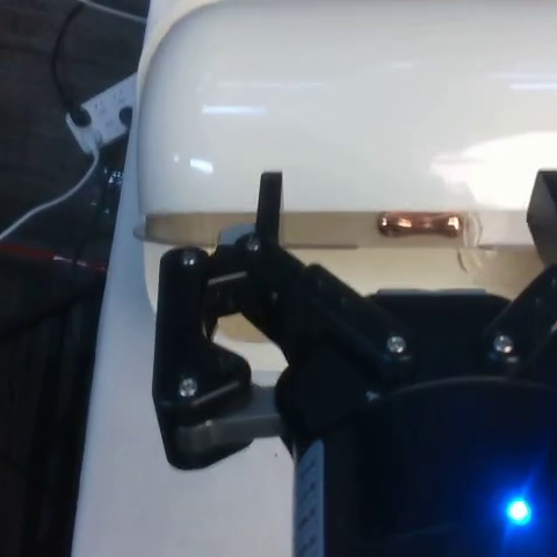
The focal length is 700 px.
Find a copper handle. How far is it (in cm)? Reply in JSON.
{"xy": [421, 224], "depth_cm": 35.5}
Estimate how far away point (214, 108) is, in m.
0.365
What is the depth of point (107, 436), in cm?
67.6
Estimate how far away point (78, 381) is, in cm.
150.0
